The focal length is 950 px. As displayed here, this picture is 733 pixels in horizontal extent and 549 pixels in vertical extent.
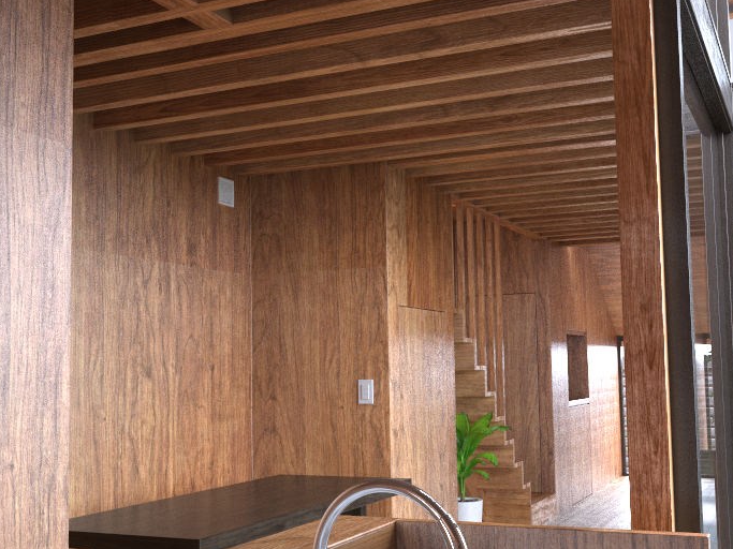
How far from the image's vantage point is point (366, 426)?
4.93m

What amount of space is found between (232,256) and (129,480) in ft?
4.54

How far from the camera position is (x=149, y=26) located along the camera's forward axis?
3107 millimetres

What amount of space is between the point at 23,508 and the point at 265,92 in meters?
2.20

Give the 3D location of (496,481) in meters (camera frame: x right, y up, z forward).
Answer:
(0.97, -1.55, 7.04)

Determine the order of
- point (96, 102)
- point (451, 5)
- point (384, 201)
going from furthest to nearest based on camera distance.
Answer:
point (384, 201) → point (96, 102) → point (451, 5)

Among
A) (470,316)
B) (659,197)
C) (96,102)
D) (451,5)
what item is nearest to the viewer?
(659,197)

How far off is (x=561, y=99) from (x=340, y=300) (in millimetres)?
1721

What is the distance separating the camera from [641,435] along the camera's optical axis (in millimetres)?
2339

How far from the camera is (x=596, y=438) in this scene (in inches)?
368

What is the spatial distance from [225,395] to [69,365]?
9.31 feet

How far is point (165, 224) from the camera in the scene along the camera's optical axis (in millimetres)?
4631

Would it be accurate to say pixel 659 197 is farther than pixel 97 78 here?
No

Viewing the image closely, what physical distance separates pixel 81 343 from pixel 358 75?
163cm

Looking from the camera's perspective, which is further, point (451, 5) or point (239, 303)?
point (239, 303)

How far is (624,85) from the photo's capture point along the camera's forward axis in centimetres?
243

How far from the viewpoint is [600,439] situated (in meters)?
9.53

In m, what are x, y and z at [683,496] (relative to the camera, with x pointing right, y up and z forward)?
(0.79, -0.55, 2.34)

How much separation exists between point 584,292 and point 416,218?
430cm

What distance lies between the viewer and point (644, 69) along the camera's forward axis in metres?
2.41

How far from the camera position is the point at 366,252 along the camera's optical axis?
5011 mm

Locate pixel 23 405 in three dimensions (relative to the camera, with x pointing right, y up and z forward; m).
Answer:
(-0.74, -0.28, 2.07)

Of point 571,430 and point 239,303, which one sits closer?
point 239,303
